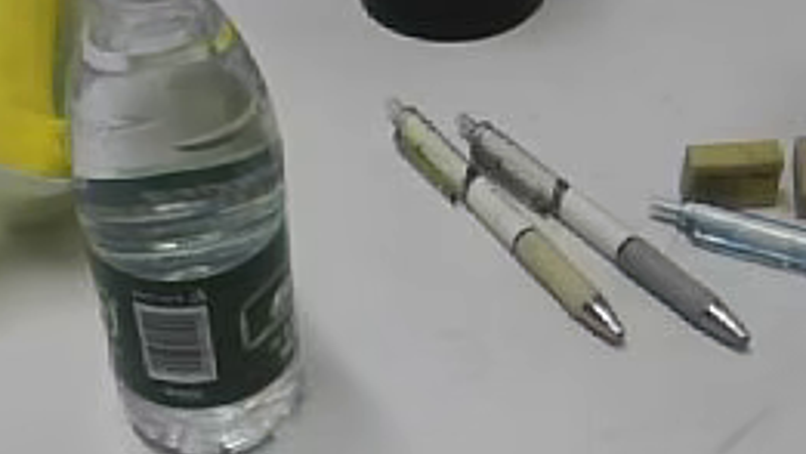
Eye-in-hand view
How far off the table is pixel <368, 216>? 0cm
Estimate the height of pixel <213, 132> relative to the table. 12cm
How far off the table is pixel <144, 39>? 14cm
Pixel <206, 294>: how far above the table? 7cm
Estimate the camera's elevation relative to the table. 35cm
